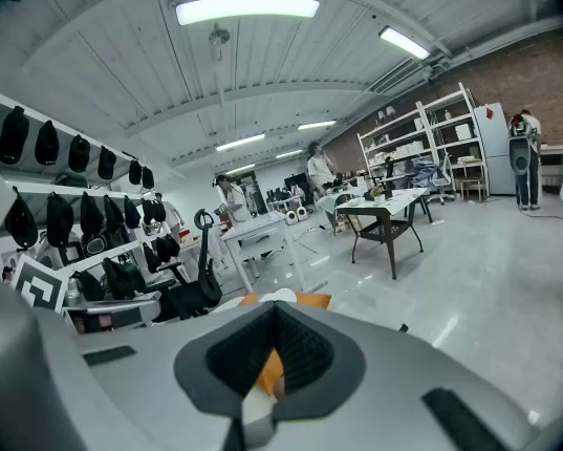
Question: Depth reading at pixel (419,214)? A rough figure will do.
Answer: 2.2 meters

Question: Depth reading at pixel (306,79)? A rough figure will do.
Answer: 2.3 meters

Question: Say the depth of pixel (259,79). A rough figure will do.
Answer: 2.0 meters

